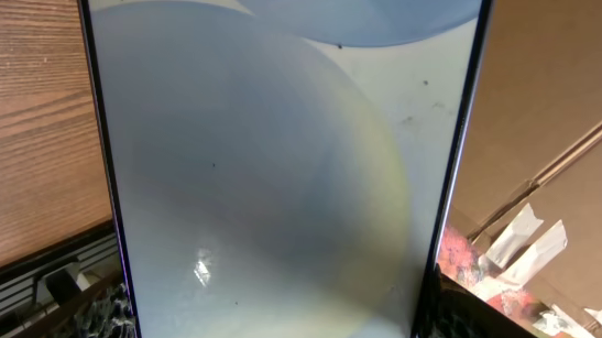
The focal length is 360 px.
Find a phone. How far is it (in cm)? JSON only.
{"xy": [285, 72], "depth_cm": 6.9}
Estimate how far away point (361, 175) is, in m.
0.077
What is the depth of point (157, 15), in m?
0.065
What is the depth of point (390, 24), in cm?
6.6
